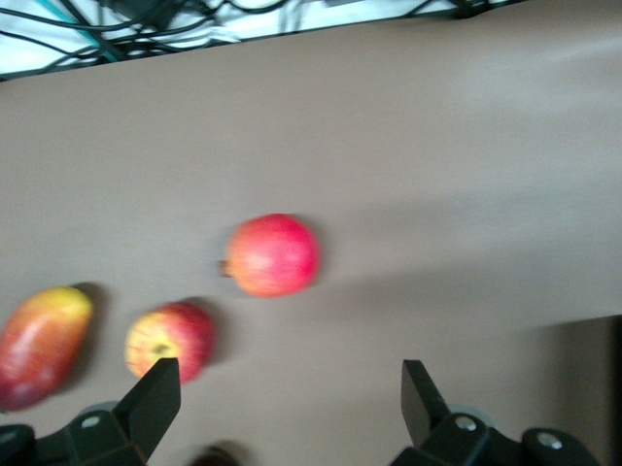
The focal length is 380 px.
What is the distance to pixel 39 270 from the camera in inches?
14.74

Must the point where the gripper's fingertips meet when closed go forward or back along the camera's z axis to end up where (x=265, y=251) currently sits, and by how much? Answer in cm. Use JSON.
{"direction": "forward", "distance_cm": 13.6}

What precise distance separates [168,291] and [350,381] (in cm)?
20.1

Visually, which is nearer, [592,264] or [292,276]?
[292,276]

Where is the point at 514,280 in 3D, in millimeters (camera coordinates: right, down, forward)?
(199, 43, 371)

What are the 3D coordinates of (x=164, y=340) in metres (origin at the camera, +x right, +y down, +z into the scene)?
(-0.123, 0.085, 0.310)

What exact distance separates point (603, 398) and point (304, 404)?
0.295 meters

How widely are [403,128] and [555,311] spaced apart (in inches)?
9.28

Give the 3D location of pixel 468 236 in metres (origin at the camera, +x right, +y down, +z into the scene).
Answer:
(0.153, -0.001, 0.372)

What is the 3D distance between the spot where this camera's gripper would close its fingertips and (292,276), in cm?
14.7

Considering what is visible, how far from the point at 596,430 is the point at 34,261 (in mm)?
583

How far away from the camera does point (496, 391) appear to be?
370 mm

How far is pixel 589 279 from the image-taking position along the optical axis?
37.1cm

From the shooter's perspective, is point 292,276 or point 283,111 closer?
point 292,276

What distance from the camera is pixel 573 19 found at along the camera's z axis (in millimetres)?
374

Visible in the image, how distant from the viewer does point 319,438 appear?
37.0cm

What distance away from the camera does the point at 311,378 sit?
1.216 ft

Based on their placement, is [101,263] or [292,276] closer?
[292,276]

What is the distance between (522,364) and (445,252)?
0.135 meters

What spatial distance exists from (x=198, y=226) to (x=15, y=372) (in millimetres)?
197

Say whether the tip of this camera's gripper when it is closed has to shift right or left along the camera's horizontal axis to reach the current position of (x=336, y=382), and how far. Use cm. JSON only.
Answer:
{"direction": "right", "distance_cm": 3.3}

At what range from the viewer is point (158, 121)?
0.376m

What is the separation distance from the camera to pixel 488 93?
374mm

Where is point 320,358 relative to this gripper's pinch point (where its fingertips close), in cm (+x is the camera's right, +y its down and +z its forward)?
(1.6, 5.8, 20.7)

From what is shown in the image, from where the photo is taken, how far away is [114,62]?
38.7cm
